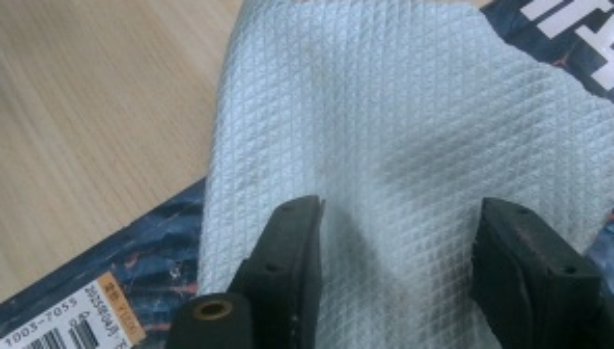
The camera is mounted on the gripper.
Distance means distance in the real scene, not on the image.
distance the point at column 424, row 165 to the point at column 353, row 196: 16 millimetres
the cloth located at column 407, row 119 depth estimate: 95 millimetres
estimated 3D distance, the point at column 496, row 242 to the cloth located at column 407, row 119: 32 millimetres
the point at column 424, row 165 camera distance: 93 millimetres
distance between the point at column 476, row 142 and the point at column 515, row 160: 9 millimetres
